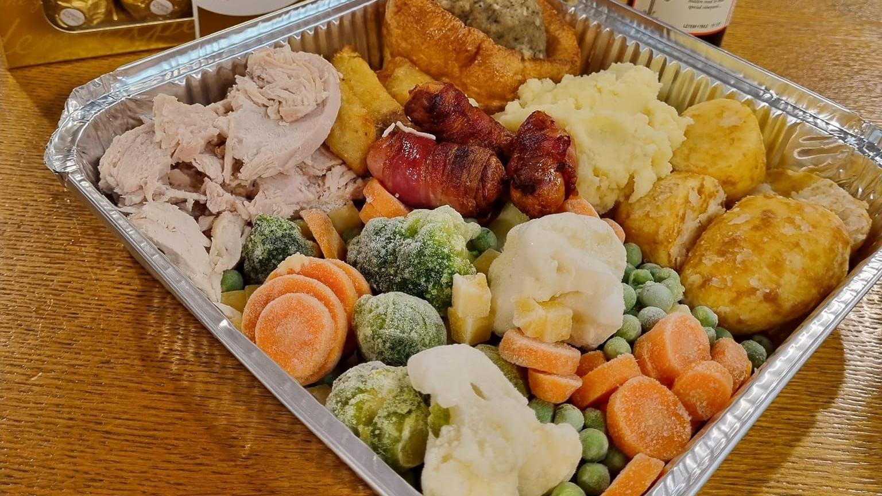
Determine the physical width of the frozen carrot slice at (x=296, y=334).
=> Roughly 28 mm.
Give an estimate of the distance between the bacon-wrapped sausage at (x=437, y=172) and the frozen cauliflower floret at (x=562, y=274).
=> It's about 77 mm.
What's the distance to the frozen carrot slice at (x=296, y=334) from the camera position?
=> The camera is 297 mm from the frozen carrot slice at (x=296, y=334).
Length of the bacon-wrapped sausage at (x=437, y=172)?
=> That's around 52 mm.
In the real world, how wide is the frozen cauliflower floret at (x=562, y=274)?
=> Close to 40 mm.
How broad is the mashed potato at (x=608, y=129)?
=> Somewhere near 64 mm.
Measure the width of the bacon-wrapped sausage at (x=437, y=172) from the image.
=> I'd say 24 mm.
